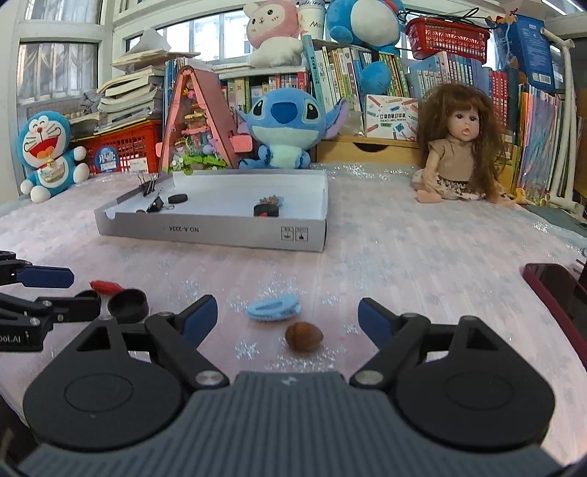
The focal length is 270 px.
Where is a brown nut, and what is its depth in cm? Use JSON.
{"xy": [305, 337], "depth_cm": 16.2}
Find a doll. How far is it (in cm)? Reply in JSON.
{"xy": [459, 147], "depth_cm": 42.7}
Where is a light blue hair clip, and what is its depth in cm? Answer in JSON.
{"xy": [273, 311], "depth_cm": 18.8}
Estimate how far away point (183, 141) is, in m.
0.518
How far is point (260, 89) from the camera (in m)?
0.587
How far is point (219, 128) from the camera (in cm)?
49.1
